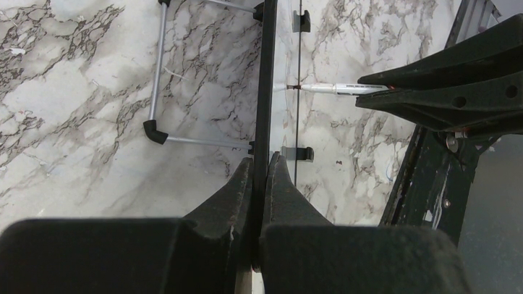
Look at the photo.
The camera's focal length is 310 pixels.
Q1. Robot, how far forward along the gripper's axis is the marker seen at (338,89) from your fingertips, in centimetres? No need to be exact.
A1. Approx. 11 centimetres.

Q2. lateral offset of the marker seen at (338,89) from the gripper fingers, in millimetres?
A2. 60 millimetres right.

